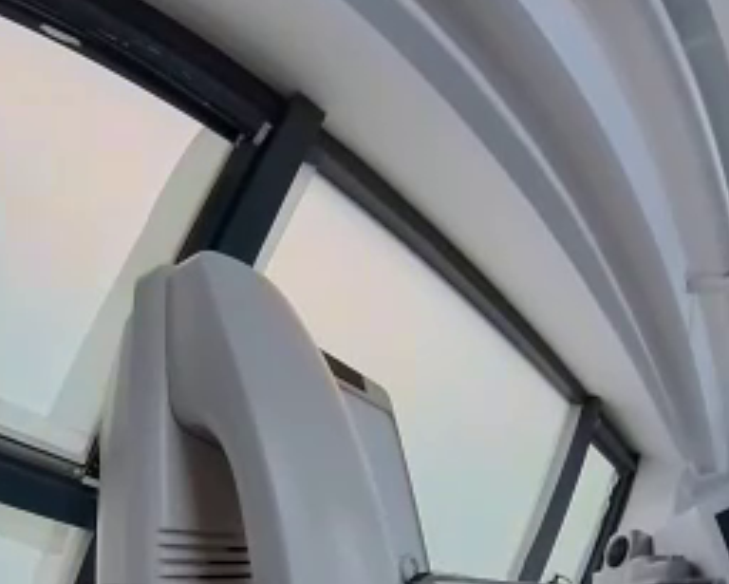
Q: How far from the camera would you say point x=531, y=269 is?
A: 1.17 m
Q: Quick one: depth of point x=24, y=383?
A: 0.59 m
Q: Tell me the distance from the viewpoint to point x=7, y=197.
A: 0.59 m
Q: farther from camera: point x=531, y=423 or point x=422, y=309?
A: point x=531, y=423
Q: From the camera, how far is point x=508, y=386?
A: 1.48 m
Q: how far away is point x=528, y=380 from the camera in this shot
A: 1.56 m
